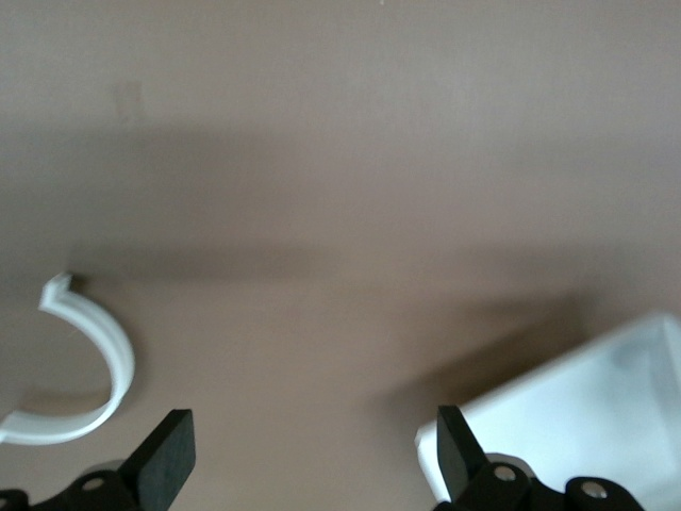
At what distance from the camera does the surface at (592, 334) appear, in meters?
Roughly 0.449 m
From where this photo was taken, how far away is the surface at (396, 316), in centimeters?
Roughly 41.8 cm
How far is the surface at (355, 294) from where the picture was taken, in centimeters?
Roughly 40.5 cm
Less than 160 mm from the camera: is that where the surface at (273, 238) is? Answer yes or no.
No
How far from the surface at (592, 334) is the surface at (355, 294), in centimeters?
Roughly 26.9 cm
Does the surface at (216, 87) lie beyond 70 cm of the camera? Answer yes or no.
No
